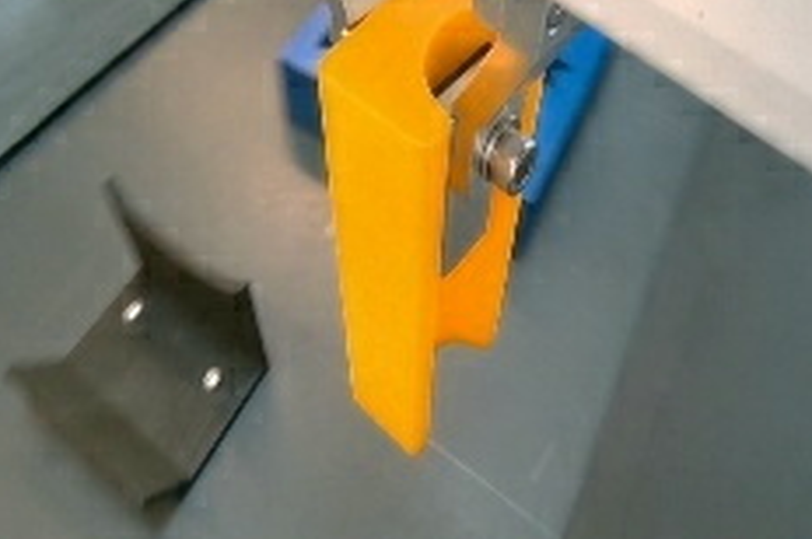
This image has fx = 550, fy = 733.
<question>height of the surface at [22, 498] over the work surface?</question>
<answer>0.0 cm</answer>
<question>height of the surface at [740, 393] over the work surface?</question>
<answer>6.8 cm</answer>
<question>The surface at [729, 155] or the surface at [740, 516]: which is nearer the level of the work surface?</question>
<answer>the surface at [729, 155]</answer>
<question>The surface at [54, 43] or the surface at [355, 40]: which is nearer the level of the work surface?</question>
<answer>the surface at [54, 43]</answer>
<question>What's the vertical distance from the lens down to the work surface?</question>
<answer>33.4 cm</answer>
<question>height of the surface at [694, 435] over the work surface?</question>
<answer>5.5 cm</answer>
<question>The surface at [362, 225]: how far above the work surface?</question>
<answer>23.4 cm</answer>
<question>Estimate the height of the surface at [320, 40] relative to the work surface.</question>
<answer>4.8 cm</answer>
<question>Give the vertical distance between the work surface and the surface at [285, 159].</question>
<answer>0.0 cm</answer>
